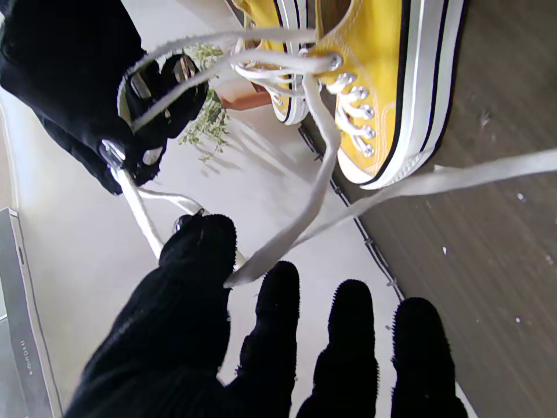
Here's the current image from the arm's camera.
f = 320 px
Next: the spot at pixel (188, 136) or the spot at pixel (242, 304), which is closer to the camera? the spot at pixel (242, 304)
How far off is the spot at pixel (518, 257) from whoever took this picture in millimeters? 213 millimeters
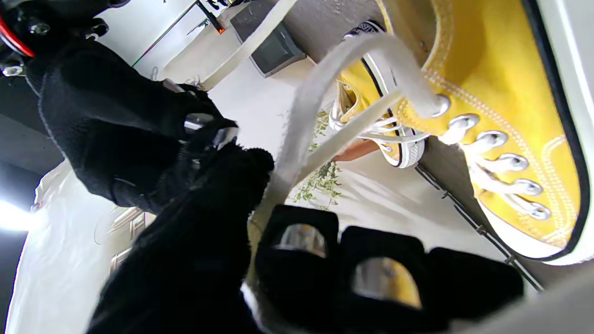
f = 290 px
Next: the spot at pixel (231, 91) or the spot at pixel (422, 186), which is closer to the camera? the spot at pixel (422, 186)
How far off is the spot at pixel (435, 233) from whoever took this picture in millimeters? 433 millimeters
